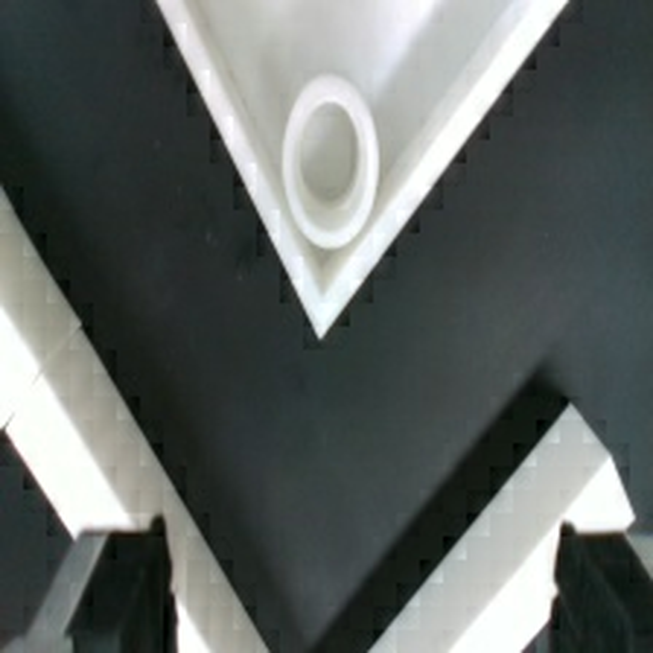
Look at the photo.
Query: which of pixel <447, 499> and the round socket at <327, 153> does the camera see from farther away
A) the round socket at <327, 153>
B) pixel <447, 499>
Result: B)
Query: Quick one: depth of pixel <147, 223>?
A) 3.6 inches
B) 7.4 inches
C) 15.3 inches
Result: B)
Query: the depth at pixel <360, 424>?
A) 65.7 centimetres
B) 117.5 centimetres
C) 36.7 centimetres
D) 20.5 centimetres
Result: D)
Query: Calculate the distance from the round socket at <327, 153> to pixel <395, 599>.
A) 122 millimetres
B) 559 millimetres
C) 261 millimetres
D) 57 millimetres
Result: A)
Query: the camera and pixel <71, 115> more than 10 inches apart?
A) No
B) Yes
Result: A)
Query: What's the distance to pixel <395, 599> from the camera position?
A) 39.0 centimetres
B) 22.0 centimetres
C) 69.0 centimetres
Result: B)
